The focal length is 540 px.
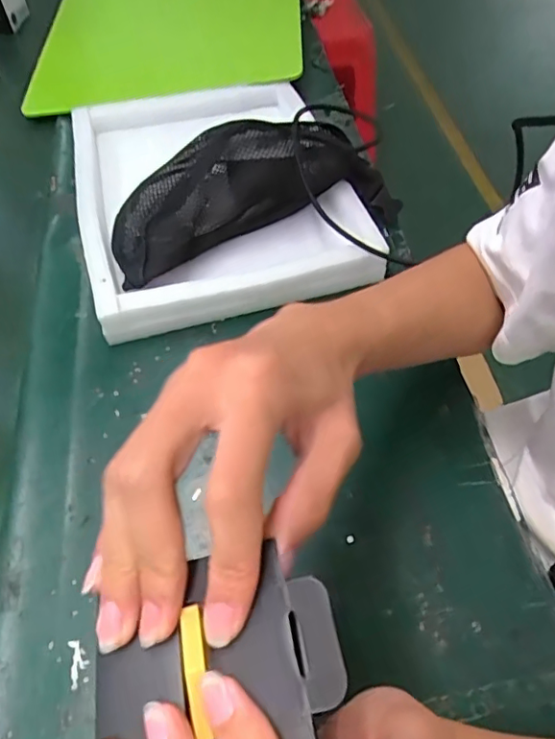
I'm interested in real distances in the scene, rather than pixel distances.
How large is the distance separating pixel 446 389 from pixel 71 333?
367 mm

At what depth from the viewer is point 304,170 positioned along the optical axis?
55.9 cm

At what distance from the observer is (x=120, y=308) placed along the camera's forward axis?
498 millimetres

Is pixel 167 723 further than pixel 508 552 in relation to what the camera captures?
No

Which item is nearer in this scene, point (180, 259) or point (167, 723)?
point (167, 723)

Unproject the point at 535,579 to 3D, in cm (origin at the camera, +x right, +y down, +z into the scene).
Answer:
(18.6, 15.2, 39.3)

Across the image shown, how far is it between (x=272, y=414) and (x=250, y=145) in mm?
425

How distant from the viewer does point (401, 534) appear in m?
0.419

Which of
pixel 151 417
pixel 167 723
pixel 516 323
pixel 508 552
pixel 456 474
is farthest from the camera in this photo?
pixel 456 474

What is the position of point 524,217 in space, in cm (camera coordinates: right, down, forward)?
(16.6, -10.2, 36.6)

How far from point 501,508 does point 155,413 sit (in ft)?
1.048

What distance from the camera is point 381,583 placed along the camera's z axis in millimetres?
398

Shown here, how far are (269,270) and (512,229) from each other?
8.68 inches

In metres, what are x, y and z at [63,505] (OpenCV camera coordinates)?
(-0.172, 0.109, 0.438)

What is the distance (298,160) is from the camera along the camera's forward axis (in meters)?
0.550

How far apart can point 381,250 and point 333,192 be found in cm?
10.8

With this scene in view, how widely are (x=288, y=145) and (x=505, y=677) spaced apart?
1.625ft

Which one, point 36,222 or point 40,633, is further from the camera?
point 36,222

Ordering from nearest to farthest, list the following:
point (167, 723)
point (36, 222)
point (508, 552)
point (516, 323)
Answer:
point (167, 723)
point (516, 323)
point (508, 552)
point (36, 222)

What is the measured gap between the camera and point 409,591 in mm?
393

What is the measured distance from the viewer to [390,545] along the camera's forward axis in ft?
1.357

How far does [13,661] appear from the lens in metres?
0.372

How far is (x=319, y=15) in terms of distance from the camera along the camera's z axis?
1617 mm
